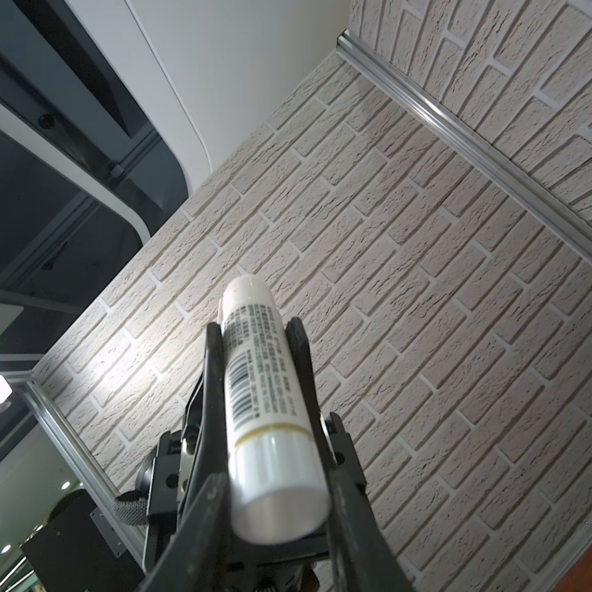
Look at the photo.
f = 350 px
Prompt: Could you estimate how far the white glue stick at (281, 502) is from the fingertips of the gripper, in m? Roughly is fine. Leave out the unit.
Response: 0.01

